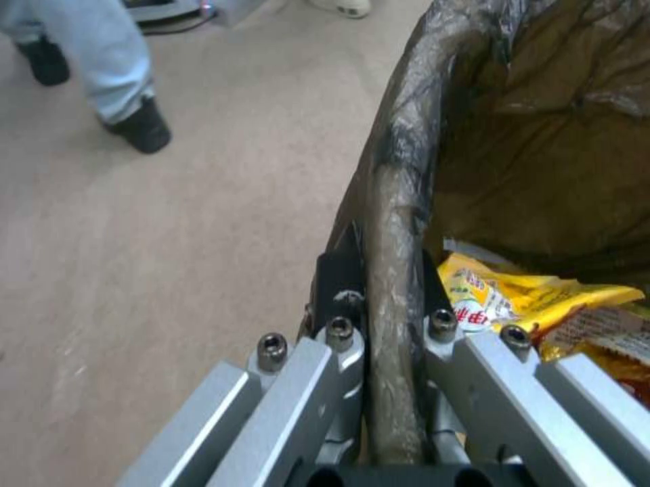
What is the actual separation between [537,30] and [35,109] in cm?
118.5

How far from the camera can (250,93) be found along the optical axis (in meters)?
0.958

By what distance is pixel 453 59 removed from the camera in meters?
0.142

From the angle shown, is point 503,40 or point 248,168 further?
point 248,168

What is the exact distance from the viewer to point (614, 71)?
172mm

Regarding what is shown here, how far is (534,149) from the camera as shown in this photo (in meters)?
0.206

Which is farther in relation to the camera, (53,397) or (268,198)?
(268,198)

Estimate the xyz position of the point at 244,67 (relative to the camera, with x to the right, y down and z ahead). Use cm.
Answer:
(-25.5, -41.9, 103.7)

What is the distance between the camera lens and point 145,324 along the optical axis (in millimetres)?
575

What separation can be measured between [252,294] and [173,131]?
467 mm

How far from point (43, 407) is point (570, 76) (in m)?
0.695

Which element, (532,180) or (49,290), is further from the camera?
(49,290)

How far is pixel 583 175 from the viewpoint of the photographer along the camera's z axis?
0.209 m

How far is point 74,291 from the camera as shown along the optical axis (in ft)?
1.986

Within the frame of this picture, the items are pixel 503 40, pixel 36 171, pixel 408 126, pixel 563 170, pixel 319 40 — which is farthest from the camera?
pixel 319 40

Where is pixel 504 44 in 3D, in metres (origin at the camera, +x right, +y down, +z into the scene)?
(0.082, -0.070, 0.152)

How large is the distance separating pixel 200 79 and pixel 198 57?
0.111m

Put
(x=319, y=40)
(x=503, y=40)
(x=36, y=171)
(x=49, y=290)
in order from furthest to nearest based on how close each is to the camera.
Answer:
(x=319, y=40)
(x=36, y=171)
(x=49, y=290)
(x=503, y=40)

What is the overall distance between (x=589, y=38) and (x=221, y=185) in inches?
27.56

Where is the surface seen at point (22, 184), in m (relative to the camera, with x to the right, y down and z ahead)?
(-0.697, -0.104, 0.749)

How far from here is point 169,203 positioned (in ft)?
2.381

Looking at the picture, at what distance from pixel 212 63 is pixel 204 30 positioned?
19.6cm

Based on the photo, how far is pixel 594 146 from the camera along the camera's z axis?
0.197 meters
